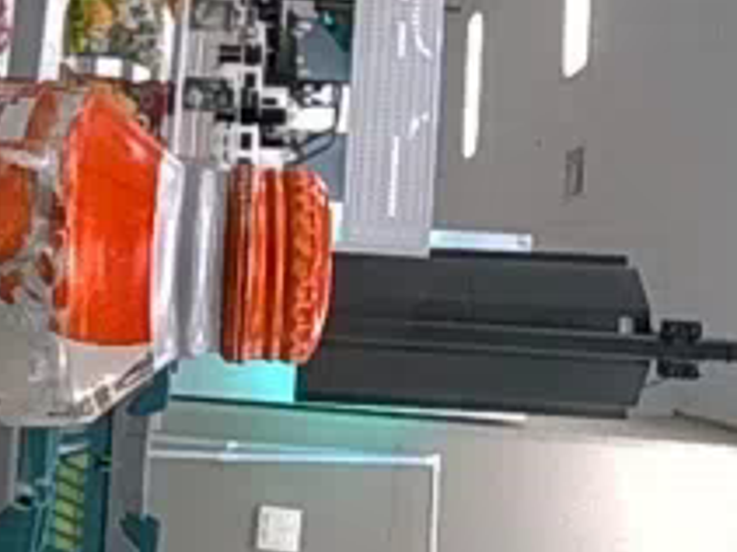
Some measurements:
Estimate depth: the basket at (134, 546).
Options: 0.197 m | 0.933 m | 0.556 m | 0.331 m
0.556 m
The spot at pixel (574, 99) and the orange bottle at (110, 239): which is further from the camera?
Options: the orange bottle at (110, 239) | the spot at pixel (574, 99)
the spot at pixel (574, 99)
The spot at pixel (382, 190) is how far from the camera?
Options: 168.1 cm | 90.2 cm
168.1 cm
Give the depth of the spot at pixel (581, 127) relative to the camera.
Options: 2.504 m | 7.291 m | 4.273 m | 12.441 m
4.273 m
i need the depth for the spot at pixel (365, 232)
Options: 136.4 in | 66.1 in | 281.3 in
66.1 in
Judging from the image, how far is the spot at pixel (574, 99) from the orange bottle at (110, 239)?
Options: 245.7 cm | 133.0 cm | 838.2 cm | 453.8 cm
453.8 cm
